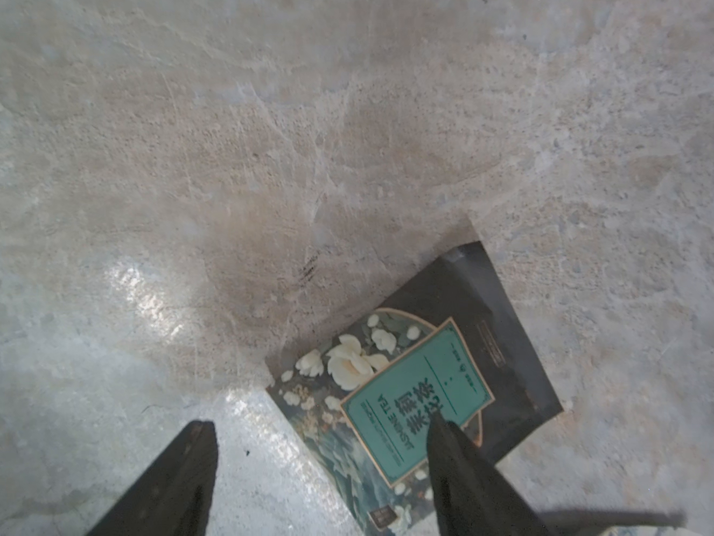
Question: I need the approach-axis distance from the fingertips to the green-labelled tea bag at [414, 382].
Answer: 31 millimeters

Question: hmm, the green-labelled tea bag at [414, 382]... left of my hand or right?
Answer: right

